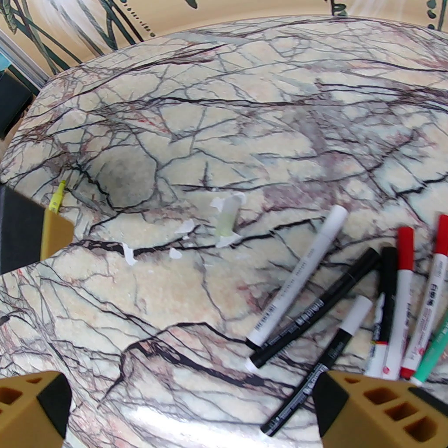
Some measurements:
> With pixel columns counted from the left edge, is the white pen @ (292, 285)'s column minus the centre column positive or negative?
positive
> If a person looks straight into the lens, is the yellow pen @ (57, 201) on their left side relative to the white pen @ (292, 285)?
no
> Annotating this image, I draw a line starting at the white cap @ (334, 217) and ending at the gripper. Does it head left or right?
left
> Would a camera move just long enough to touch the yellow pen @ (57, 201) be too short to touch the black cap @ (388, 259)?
no
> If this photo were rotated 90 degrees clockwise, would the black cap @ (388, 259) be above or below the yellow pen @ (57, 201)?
below
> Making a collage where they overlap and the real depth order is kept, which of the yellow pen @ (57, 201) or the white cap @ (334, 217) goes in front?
the white cap
